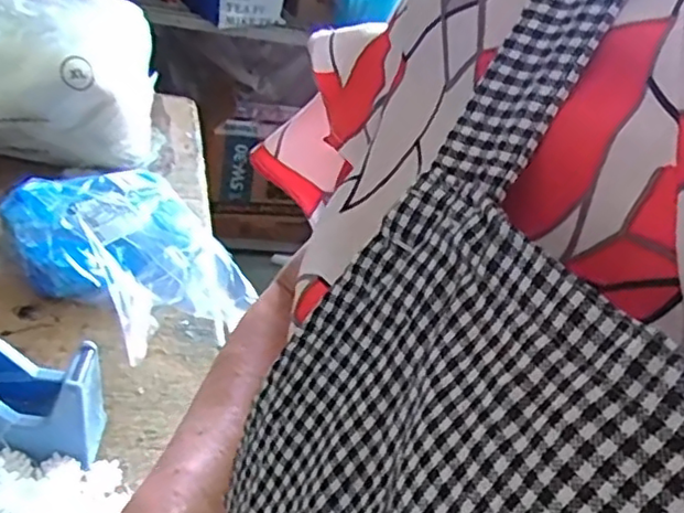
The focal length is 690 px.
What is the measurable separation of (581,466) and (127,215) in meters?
0.740

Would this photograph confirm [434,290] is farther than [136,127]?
No

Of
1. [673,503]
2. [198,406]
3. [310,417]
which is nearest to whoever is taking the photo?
[673,503]

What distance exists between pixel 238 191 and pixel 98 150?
1.134 m

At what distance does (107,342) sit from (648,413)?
658mm

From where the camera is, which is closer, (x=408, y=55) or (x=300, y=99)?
(x=408, y=55)

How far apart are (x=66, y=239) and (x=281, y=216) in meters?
1.569

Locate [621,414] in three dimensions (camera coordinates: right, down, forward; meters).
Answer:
(0.044, 0.025, 0.107)

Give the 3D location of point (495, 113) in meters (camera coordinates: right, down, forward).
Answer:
(0.038, -0.035, 0.175)

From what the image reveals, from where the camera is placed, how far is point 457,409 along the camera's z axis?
0.132 meters

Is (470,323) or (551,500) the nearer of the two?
(551,500)

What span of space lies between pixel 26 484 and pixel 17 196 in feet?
1.269

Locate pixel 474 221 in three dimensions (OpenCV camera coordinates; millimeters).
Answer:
(30, -8, 156)

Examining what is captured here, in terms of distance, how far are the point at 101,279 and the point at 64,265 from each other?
0.041 meters

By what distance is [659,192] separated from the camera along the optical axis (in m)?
0.137

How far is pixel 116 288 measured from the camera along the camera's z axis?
68.0cm

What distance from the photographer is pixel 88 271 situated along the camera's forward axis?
0.694m

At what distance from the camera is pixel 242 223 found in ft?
7.107

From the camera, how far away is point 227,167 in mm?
2033

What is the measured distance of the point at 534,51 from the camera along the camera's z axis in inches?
6.89

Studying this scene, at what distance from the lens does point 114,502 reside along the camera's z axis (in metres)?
0.529

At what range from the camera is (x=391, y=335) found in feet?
0.536

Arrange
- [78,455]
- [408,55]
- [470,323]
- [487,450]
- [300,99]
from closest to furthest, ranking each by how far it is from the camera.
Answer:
1. [487,450]
2. [470,323]
3. [408,55]
4. [78,455]
5. [300,99]
